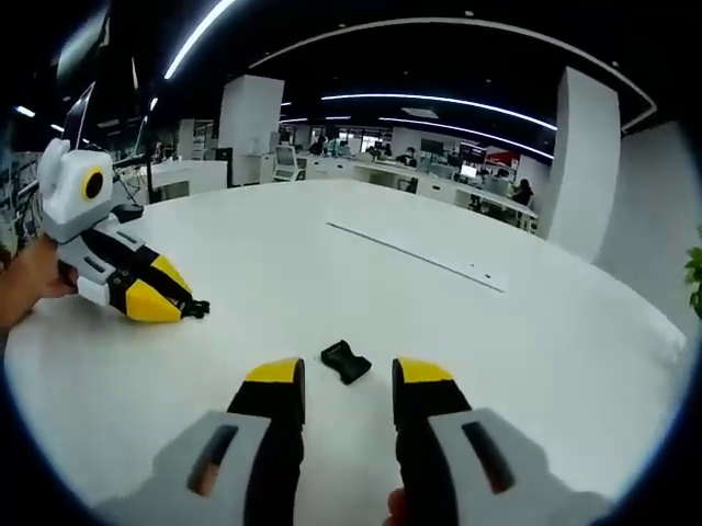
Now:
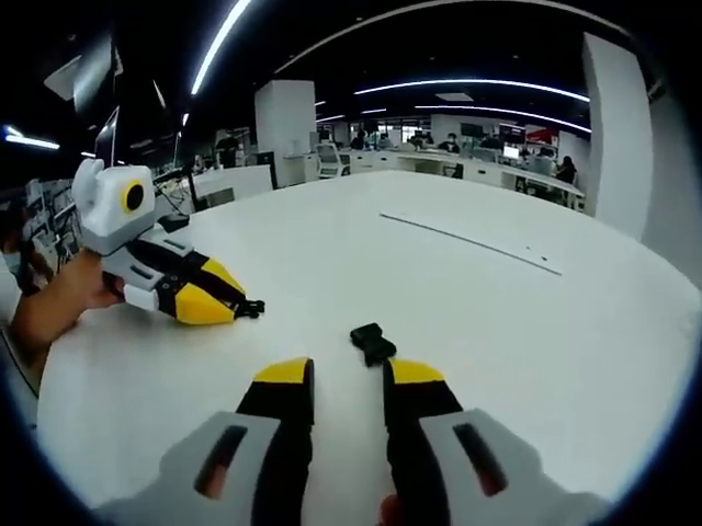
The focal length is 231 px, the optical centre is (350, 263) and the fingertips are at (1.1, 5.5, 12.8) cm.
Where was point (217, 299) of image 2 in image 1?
[165, 297]
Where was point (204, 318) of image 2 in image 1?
[152, 316]
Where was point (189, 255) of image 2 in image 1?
[140, 250]
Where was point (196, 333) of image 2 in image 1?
[145, 331]
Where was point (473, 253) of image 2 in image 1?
[418, 268]
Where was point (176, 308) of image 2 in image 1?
[126, 304]
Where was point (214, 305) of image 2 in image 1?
[162, 303]
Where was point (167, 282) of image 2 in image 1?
[118, 276]
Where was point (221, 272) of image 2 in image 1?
[169, 270]
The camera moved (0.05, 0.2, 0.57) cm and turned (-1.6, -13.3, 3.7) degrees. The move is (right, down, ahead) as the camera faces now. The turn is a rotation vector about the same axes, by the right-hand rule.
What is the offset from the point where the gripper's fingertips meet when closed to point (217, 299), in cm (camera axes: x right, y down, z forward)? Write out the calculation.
Same point in image 1: (165, 297)
Lens distortion: too large to triangulate
Estimated depth ≈ 17.6 cm
Right of the camera ≈ -11.6 cm
Down from the camera ≈ 3.2 cm
From the fingertips = (right, down, depth) - fingertips = (-11.6, 3.2, 17.6) - (1.1, 5.5, 12.8) = (-12.7, -2.3, 4.8) cm
Between the fingers? no
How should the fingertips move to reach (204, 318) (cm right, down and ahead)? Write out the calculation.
Same point in image 1: (152, 316)
Lens distortion: too large to triangulate
Estimated depth ≈ 15.2 cm
Right of the camera ≈ -11.5 cm
Down from the camera ≈ 4.3 cm
From the fingertips = (right, down, depth) - fingertips = (-11.5, 4.3, 15.2) - (1.1, 5.5, 12.8) = (-12.6, -1.2, 2.4) cm
Between the fingers? no
